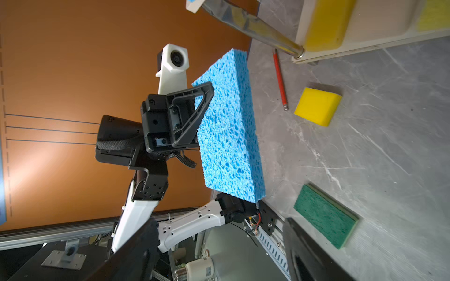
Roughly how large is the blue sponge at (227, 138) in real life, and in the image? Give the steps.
Real size ≈ 12.2 cm
Edges: (217, 61), (236, 196)
Size in pixels = √((236 - 217)² + (196 - 61)²) = 136 px
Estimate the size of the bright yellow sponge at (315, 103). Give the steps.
Real size ≈ 8.6 cm
Edges: (300, 97), (334, 112)
Size in pixels = √((334 - 300)² + (112 - 97)²) = 37 px
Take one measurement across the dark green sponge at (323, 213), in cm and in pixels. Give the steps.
Real size ≈ 7.4 cm
Edges: (314, 227), (334, 200)
Size in pixels = √((334 - 314)² + (227 - 200)²) = 34 px
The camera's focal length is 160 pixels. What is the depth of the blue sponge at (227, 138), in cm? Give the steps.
Distance = focal length × real size / size in pixels = 160 × 12.2 / 136 = 14.4 cm
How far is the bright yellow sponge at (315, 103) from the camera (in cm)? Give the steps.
Distance = focal length × real size / size in pixels = 160 × 8.6 / 37 = 37.2 cm
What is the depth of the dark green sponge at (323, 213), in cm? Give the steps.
Distance = focal length × real size / size in pixels = 160 × 7.4 / 34 = 34.8 cm
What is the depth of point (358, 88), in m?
0.335
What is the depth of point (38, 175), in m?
0.527
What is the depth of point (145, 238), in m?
0.080
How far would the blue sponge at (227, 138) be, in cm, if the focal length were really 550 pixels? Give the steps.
Distance = focal length × real size / size in pixels = 550 × 12.2 / 136 = 49.3 cm
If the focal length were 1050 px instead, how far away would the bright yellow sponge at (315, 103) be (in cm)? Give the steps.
Distance = focal length × real size / size in pixels = 1050 × 8.6 / 37 = 244.1 cm
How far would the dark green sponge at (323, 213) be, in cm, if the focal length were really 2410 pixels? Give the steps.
Distance = focal length × real size / size in pixels = 2410 × 7.4 / 34 = 524.5 cm
